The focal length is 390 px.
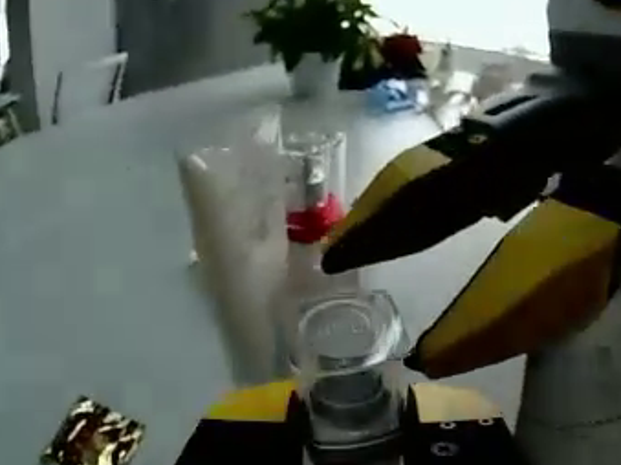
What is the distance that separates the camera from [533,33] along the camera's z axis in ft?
5.656

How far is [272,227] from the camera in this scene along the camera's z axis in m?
0.161

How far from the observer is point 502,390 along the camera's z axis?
23.5 cm

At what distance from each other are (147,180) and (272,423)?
1.749 ft

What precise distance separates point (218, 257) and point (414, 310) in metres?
0.222

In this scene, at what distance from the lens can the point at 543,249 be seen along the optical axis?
6.8 cm

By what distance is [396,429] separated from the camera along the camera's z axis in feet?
0.307

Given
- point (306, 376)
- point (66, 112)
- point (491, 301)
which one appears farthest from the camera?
point (66, 112)

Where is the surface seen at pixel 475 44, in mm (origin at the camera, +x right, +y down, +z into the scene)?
(944, -1087, 1913)

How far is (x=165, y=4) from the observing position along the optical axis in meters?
2.469

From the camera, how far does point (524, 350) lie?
0.071 meters

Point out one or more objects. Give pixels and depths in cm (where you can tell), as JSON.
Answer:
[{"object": "potted plant", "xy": [314, 15], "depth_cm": 88.7}, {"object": "gold sachet", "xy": [96, 438], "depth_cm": 20.2}, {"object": "clear-capped pump bottle", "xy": [347, 357]}]

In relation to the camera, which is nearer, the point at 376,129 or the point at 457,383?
the point at 457,383

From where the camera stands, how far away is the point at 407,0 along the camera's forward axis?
6.415 feet

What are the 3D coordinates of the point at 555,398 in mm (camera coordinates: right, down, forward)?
(177, 125, 224)

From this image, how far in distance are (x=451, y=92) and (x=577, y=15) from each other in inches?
37.62

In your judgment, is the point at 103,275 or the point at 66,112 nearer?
the point at 103,275

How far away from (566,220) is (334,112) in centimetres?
85.5
